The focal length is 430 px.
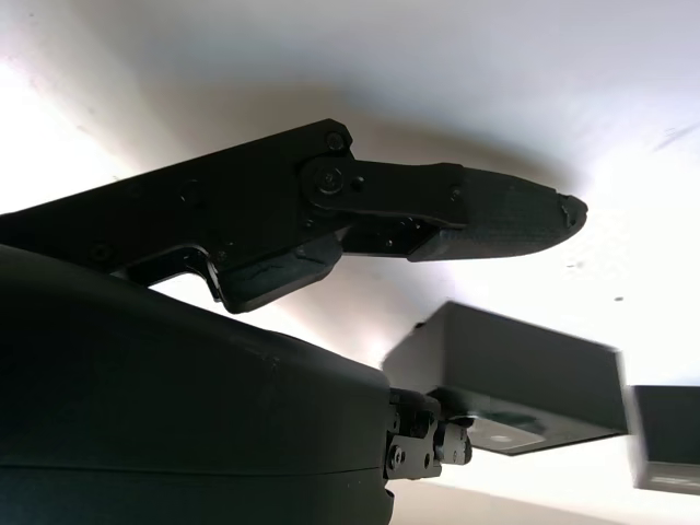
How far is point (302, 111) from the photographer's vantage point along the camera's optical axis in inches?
4.58

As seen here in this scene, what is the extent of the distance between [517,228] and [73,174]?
148mm

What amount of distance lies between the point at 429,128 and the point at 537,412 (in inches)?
4.75

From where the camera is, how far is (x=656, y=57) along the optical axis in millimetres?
91

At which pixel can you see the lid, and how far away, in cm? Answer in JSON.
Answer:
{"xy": [667, 436], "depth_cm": 21.1}

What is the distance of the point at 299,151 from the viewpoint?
0.282ft

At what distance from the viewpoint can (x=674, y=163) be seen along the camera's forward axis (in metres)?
0.110

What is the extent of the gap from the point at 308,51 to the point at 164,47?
3.7 cm

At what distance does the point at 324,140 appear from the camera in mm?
89

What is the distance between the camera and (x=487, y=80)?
10.2 centimetres

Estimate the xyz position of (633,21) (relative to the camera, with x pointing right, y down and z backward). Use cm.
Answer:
(5.6, -4.9, -8.7)

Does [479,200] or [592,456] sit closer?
[479,200]

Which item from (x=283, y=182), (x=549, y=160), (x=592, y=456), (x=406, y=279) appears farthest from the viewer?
(x=592, y=456)

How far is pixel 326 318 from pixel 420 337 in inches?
1.83

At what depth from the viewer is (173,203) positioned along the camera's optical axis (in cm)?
7.5

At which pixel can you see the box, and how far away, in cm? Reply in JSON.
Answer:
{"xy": [514, 376], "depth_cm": 16.9}

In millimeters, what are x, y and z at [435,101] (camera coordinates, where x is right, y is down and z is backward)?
(19, -41, -108)

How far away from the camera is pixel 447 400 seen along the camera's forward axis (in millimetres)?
170

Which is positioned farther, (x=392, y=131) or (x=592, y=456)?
(x=592, y=456)
